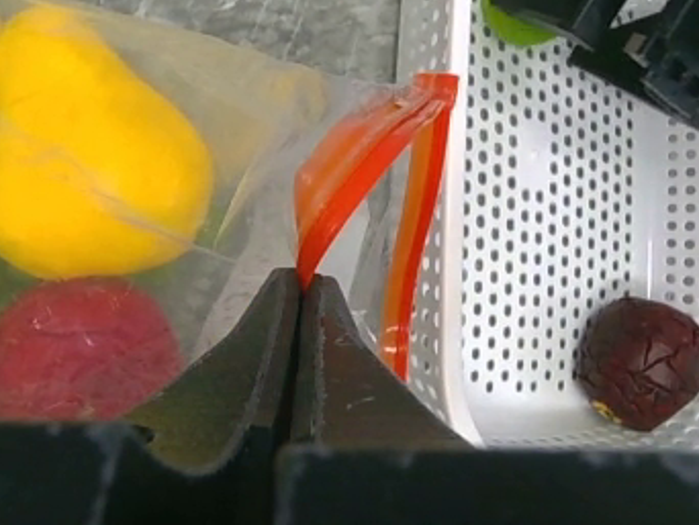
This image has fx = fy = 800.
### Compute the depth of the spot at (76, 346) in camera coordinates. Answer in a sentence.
As far as I can tell, the spot at (76, 346) is 26 cm from the camera.

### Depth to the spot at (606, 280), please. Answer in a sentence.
The camera's distance to the spot at (606, 280) comes out to 49 cm.

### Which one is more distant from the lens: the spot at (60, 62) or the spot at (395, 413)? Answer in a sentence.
Looking at the spot at (60, 62) and the spot at (395, 413), the one further back is the spot at (60, 62).

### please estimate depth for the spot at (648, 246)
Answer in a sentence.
The camera's distance to the spot at (648, 246) comes out to 51 cm.

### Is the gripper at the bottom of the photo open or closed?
Closed, pinching the bag's edge

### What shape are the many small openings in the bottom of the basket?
They are small, rounded ovals.

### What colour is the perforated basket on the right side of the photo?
The perforated basket is white.

